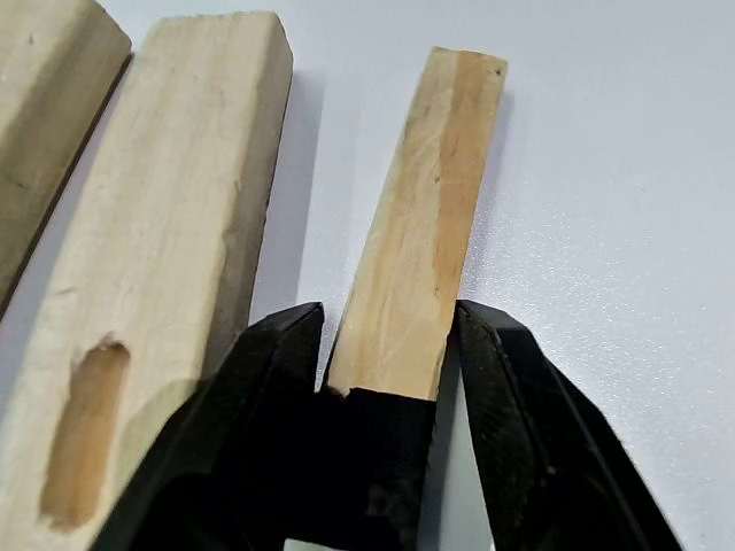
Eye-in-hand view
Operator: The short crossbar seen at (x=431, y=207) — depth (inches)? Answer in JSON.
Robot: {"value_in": 4.0}
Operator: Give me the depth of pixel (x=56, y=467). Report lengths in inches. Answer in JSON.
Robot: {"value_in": 2.9}
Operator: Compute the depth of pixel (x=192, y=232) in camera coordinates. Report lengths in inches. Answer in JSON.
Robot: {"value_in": 3.7}
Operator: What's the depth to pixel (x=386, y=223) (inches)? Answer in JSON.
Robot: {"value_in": 4.0}
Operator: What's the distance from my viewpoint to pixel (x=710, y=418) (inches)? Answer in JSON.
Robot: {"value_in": 3.6}
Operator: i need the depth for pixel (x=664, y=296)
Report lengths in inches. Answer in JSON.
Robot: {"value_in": 4.1}
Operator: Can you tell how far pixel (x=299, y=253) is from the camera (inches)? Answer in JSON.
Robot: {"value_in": 4.5}
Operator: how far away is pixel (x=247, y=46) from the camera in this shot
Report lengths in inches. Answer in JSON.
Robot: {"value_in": 4.6}
